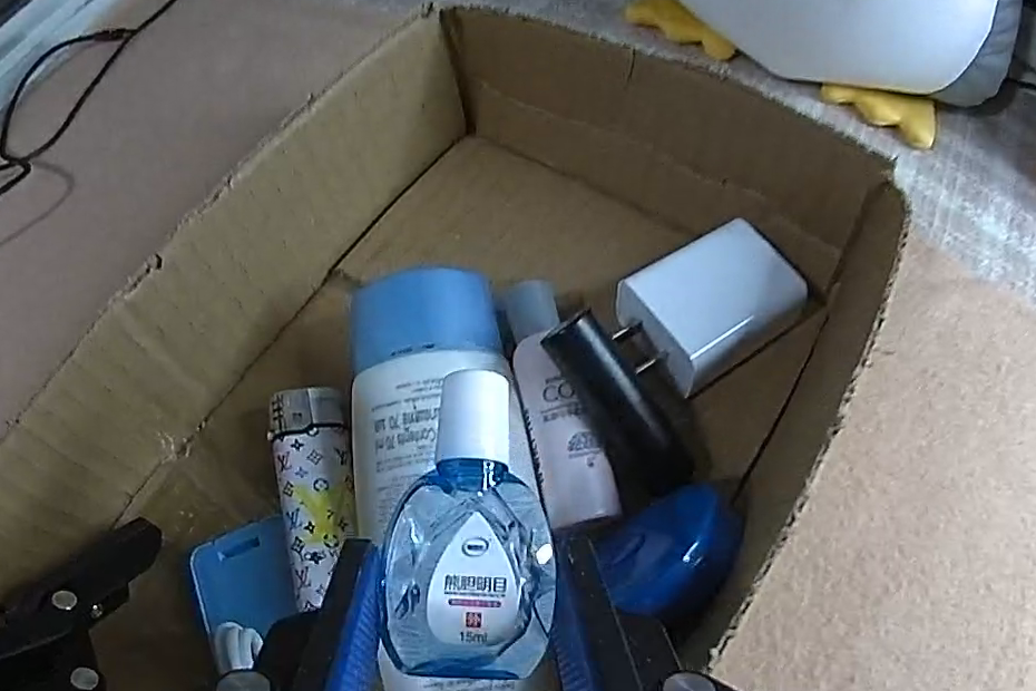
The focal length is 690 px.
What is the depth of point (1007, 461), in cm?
17.5
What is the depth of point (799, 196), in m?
0.185
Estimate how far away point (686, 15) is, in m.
0.276
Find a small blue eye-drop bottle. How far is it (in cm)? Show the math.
Location: (470, 546)
Edge pixels: (469, 369), (469, 677)
Size in pixels = 677 - 369 = 308 px
Actual size ≈ 5.4 cm
Distance = focal length * actual size / size in pixels = 690 * 5.4 / 308 = 12.1 cm
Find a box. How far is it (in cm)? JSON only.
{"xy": [514, 149], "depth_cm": 25.1}
